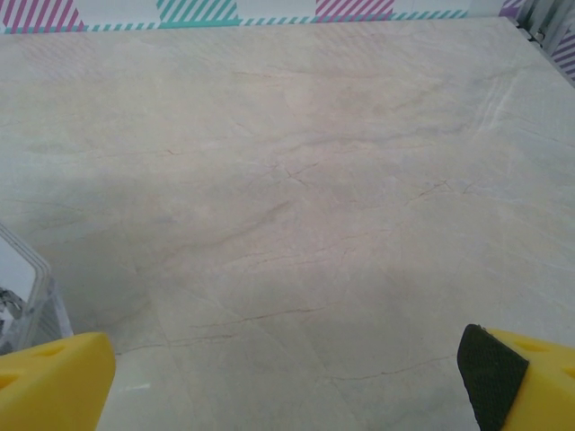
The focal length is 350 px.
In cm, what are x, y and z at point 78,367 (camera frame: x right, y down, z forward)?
(-4.6, 3.4, 7.8)

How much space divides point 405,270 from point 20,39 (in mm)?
424

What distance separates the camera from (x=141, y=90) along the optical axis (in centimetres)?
29.5

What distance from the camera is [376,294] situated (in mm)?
178

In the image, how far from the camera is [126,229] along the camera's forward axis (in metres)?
0.20

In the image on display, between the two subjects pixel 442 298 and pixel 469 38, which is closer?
pixel 442 298

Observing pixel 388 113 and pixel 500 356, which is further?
pixel 388 113

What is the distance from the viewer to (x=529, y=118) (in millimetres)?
263

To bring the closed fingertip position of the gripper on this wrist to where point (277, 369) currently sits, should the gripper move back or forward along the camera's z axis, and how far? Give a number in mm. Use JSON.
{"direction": "forward", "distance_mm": 63}

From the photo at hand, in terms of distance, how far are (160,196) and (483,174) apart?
208mm

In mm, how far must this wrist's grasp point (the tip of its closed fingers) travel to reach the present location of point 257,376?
73

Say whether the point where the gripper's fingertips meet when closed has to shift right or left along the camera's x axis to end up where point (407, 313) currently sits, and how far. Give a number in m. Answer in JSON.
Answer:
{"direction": "right", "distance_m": 0.059}

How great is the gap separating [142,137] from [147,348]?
156 mm

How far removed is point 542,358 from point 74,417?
0.10 meters

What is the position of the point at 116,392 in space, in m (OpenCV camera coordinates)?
(-0.072, 0.076, 0.151)

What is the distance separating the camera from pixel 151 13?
381 millimetres

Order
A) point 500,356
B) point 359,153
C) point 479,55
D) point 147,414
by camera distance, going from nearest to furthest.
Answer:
point 500,356 < point 147,414 < point 359,153 < point 479,55

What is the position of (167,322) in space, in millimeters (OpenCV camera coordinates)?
(-56, 51, 170)

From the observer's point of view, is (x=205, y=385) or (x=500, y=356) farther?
(x=205, y=385)

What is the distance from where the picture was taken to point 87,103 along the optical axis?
0.28 m

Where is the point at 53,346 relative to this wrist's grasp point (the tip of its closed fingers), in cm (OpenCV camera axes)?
(-5.5, -0.5, -1.2)

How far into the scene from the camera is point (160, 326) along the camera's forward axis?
6.67 inches

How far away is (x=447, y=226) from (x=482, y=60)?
203mm

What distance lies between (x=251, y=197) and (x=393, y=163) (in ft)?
0.32

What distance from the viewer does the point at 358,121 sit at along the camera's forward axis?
0.863 feet

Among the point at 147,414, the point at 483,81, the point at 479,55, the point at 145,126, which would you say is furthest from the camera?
the point at 479,55

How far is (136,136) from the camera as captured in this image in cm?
25.8
